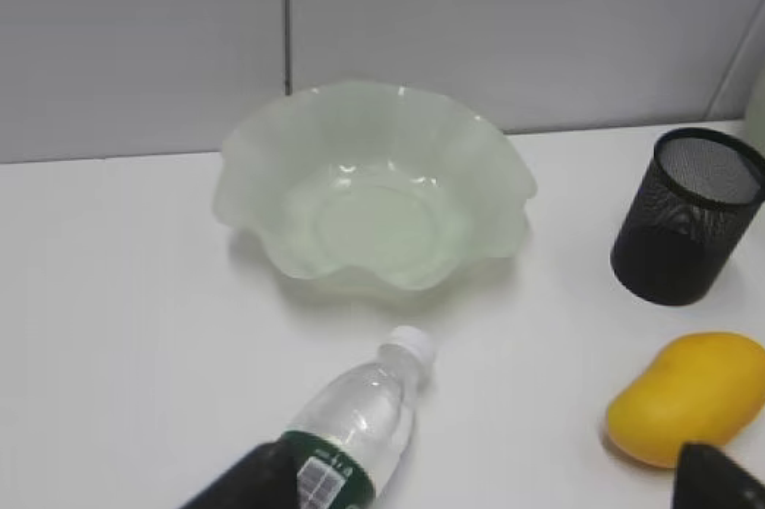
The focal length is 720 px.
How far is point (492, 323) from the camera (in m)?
0.48
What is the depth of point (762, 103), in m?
0.62
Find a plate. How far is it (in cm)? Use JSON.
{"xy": [373, 182], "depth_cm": 55.6}
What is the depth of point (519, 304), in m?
0.50
